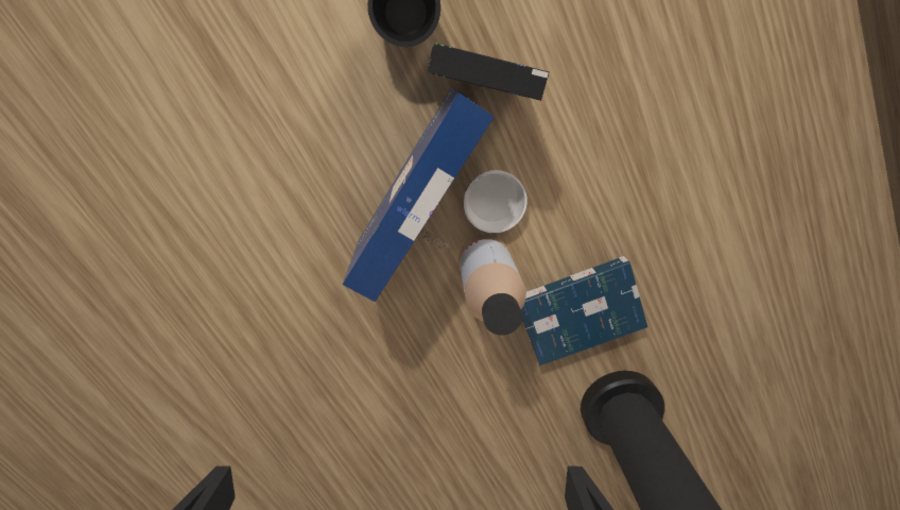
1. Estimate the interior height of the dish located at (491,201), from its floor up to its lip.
0.6 inches.
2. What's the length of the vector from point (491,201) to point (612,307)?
6.5 inches.
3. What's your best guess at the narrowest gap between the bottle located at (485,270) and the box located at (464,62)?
5.3 inches.
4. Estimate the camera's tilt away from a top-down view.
21 degrees.
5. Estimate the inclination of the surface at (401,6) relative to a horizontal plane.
0 degrees.
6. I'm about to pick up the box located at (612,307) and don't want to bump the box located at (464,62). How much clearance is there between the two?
7.4 inches.
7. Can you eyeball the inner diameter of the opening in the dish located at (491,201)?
2.2 inches.
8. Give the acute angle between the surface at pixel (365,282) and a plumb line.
90 degrees.
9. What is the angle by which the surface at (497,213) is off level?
0 degrees.
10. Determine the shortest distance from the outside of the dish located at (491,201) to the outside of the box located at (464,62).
2.7 inches.
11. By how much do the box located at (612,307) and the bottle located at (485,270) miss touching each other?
1.1 inches.
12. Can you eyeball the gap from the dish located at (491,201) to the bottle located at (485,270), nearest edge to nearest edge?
0.3 inches.
